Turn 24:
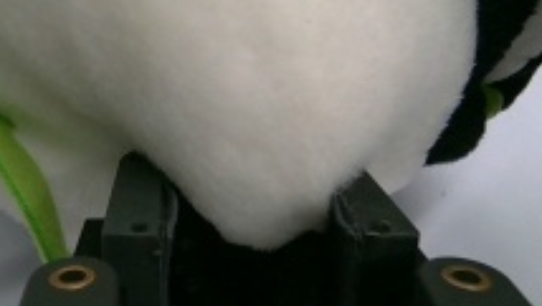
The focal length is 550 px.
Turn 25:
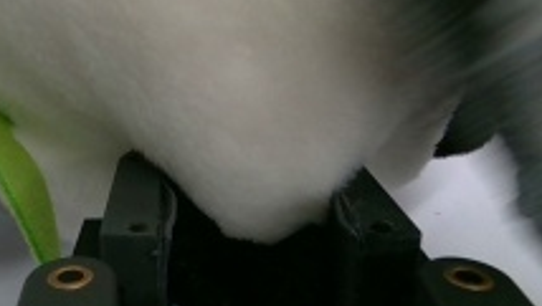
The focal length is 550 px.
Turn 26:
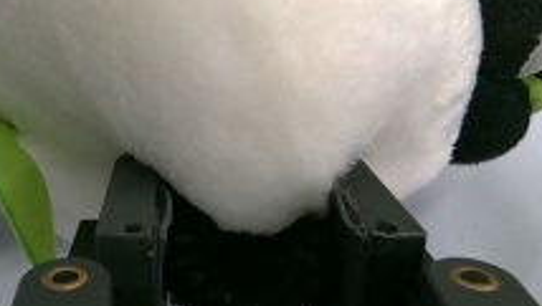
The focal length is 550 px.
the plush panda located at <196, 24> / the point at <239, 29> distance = 7 millimetres.
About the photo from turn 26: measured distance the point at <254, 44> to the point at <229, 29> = 5 millimetres.
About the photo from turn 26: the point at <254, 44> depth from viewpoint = 97 millimetres.
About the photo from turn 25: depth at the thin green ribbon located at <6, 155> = 102 millimetres.
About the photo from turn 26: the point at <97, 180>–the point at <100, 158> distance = 7 millimetres.
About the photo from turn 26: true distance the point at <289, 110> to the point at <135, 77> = 24 millimetres.
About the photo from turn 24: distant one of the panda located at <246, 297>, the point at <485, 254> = The point at <485, 254>.
